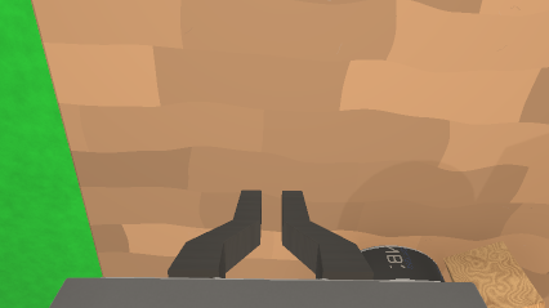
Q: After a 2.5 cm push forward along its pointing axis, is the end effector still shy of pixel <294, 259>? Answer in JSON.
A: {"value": true}
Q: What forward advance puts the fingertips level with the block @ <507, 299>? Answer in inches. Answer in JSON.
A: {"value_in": 0.7}
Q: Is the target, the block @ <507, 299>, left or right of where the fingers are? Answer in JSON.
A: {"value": "right"}
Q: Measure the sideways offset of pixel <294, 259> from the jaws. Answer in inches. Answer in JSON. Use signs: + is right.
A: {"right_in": 0.6}
